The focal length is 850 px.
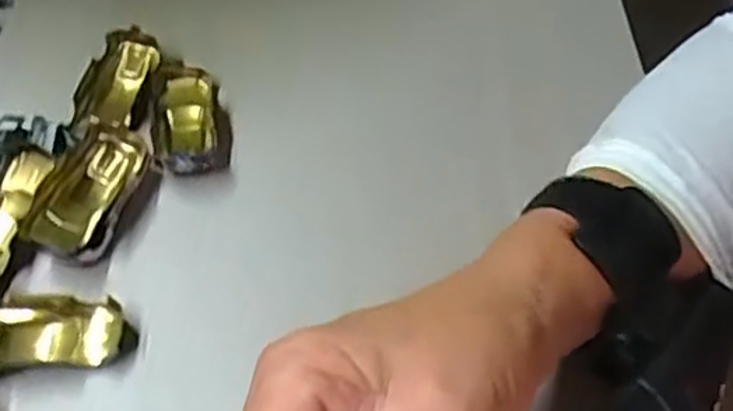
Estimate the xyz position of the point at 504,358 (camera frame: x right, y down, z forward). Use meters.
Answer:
(0.038, 0.042, 0.229)

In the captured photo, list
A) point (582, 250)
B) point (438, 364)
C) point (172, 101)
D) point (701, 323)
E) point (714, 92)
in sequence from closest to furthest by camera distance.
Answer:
point (438, 364)
point (582, 250)
point (701, 323)
point (714, 92)
point (172, 101)

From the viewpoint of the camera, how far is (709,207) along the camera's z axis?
30.9 cm

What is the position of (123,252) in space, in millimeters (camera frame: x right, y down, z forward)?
(-104, 20, 379)

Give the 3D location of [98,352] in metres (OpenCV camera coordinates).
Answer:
(-0.105, 0.058, 0.348)

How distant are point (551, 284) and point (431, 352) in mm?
57

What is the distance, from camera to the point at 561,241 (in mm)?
273

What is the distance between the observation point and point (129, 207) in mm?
389

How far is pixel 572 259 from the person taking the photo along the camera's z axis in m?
0.27

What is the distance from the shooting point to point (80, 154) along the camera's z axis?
0.40 m

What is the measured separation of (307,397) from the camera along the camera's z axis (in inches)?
8.63

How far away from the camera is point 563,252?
0.27m

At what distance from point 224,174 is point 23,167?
8.6 centimetres

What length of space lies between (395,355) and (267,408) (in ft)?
0.11

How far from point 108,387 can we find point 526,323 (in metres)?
0.18

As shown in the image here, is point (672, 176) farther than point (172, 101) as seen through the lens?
No

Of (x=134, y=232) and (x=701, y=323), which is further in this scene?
(x=134, y=232)

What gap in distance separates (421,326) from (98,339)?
0.565 ft

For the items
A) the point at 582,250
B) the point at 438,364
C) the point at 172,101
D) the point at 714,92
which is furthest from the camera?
the point at 172,101

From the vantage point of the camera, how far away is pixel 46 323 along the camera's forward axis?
14.26 inches

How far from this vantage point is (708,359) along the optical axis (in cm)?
29.4

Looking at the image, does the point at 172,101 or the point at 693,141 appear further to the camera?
the point at 172,101
